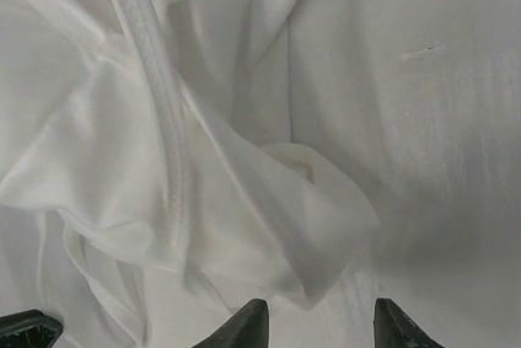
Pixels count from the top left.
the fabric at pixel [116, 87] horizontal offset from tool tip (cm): left by 5.2
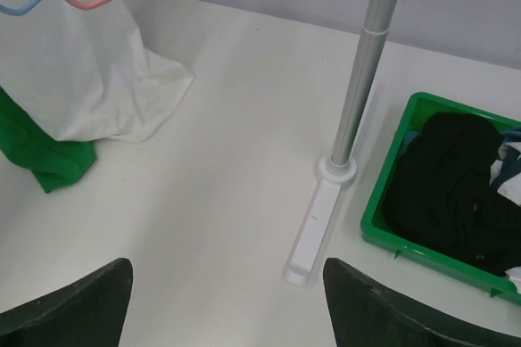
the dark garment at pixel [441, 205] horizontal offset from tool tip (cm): right by 25.1
